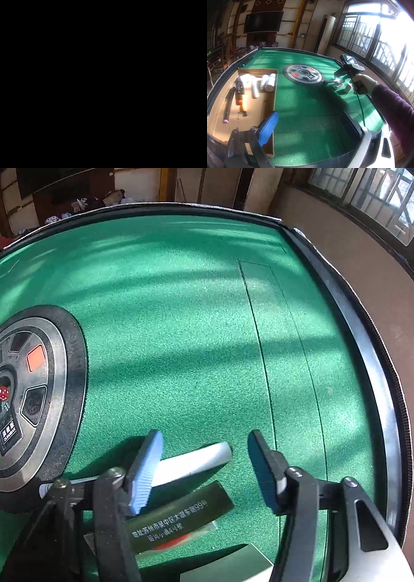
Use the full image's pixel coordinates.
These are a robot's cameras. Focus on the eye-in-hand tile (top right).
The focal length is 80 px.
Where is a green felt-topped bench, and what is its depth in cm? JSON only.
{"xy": [305, 103], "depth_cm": 26.0}
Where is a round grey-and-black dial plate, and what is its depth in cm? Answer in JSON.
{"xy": [303, 74], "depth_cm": 39.7}
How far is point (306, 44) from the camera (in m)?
2.136
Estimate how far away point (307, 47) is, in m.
2.193
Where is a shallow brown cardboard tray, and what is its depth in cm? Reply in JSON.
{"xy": [265, 102], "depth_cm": 21.4}
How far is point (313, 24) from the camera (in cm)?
172.3
